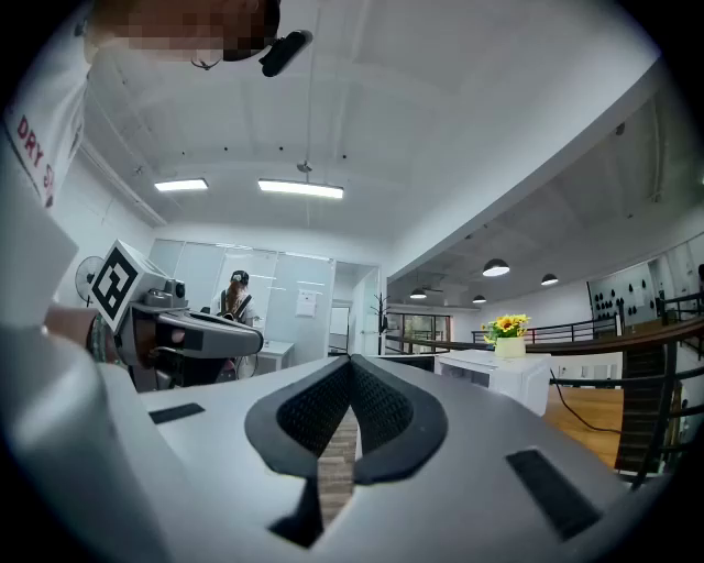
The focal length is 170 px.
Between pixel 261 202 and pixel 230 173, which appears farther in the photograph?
pixel 261 202

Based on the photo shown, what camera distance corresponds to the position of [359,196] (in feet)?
9.99

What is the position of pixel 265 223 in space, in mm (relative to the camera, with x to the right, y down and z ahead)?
(-1784, -1106, 3047)

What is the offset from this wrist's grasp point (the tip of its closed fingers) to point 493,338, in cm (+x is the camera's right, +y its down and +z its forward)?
(54.6, 17.9, 40.2)

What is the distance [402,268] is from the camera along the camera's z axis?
2689 mm

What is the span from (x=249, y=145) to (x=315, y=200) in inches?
61.28

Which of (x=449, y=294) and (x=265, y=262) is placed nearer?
(x=265, y=262)

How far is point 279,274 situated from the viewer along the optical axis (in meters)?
2.89

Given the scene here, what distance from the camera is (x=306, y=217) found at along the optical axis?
10.561 feet

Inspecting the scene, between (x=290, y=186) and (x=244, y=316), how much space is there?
1.77 m

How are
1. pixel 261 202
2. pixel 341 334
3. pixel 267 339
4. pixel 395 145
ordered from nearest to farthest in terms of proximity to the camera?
pixel 395 145, pixel 267 339, pixel 261 202, pixel 341 334

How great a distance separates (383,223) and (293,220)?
191.8 cm

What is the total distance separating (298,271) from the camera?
2.99 metres

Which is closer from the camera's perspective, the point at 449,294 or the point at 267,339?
the point at 267,339

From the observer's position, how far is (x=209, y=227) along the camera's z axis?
278.9cm

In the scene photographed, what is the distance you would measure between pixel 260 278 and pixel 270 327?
35.12 inches

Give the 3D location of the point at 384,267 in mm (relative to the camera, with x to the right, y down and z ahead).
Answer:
(605, -206, 3223)

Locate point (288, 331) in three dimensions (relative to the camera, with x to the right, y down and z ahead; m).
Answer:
(-1.126, 0.926, 2.696)

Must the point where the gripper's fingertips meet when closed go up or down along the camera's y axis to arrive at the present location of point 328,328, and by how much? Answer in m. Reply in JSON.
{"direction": "down", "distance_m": 0.843}

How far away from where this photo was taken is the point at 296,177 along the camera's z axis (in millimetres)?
2641

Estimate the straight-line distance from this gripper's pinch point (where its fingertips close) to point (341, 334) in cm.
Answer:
480.3

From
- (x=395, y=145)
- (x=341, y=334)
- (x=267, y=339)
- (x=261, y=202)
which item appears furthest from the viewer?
(x=341, y=334)

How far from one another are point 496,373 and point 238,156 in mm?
3961

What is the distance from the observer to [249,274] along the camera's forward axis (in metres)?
2.77

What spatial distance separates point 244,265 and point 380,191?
290.6cm

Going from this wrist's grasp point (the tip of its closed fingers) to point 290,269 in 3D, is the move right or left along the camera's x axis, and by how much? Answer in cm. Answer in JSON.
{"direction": "left", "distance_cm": 115.5}

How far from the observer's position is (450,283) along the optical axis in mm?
5192
